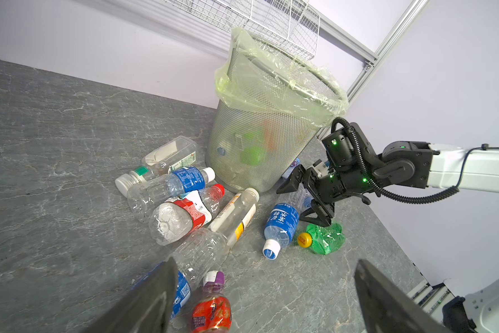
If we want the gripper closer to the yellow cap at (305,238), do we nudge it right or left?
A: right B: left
A
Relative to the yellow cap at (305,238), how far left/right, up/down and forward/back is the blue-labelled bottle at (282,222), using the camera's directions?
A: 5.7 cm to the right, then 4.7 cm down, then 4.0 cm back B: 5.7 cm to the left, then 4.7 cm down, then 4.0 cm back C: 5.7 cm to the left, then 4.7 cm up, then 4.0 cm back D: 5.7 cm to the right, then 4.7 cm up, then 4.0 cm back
C
